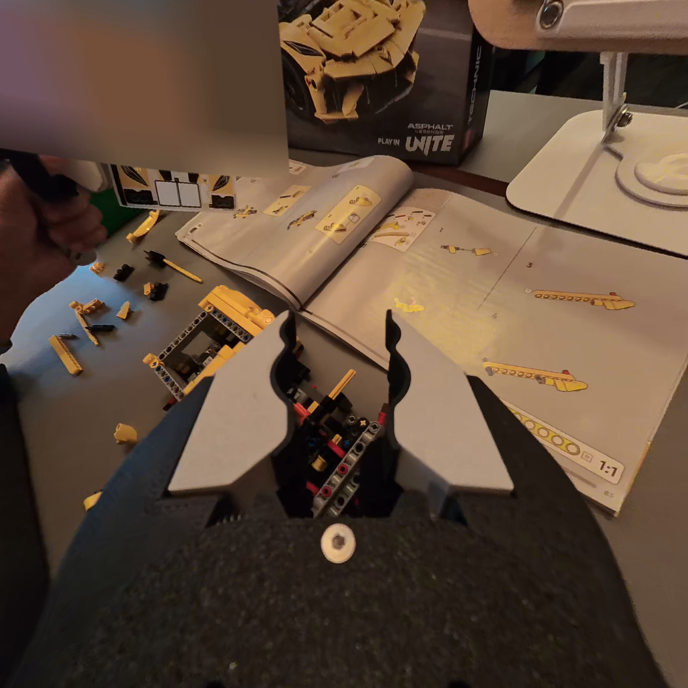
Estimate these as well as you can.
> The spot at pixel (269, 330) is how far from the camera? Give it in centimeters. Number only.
11.6
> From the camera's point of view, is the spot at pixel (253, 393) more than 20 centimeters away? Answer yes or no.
No.
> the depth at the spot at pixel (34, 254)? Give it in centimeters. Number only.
28.9
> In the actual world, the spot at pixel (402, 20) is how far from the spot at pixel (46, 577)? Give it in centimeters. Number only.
53.3
